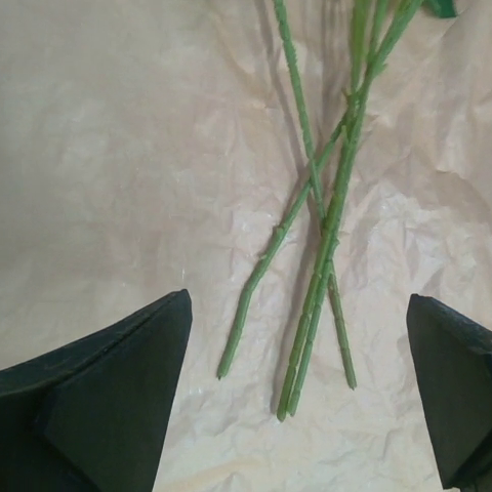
Give the distance from the end effector fingertips to the paper at 83,144.
[A] 14.2 cm
[B] 29.4 cm
Answer: A
